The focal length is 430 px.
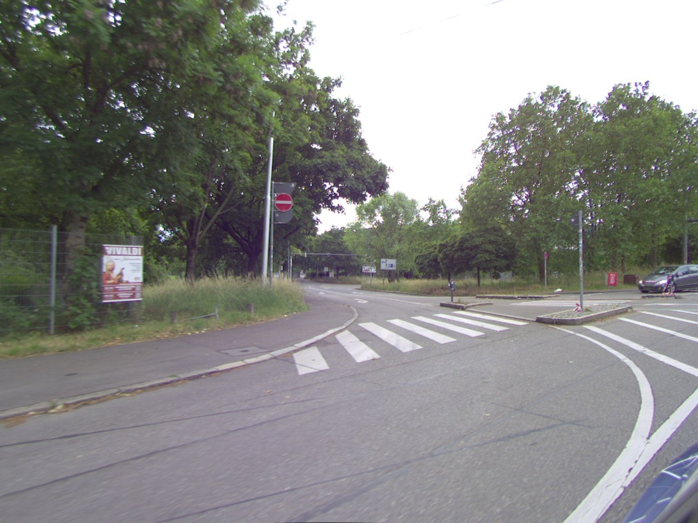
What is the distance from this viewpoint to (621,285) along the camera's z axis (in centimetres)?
3001

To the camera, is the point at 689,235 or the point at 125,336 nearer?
the point at 125,336

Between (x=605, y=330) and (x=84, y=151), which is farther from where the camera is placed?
(x=605, y=330)

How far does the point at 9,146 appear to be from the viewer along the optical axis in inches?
292

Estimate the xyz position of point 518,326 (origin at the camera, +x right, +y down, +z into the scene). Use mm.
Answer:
(4184, 1537, 10964)

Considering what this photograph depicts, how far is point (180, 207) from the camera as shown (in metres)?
16.8

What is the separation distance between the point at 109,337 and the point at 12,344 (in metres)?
1.55

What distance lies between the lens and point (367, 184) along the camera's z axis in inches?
846

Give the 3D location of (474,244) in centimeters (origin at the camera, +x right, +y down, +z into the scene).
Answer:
(976, -127, 3419)

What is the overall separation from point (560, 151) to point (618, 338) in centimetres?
2894

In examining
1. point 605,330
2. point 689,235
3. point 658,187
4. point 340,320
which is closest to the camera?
point 605,330

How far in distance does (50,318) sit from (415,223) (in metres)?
51.9

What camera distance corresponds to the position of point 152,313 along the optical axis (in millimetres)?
11077

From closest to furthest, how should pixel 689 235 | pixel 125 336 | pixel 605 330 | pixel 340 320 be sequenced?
pixel 125 336, pixel 605 330, pixel 340 320, pixel 689 235

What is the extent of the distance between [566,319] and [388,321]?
4.55 m

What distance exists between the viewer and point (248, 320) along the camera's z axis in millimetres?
11000

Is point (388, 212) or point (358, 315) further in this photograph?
point (388, 212)

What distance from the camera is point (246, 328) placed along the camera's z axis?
958 cm

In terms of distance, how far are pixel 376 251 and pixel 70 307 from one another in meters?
64.9

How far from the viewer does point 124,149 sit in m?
8.82

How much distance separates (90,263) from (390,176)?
1650cm

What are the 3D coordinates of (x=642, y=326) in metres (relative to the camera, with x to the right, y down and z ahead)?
(6.85, 1.46, 10.50)

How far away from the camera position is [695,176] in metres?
31.7
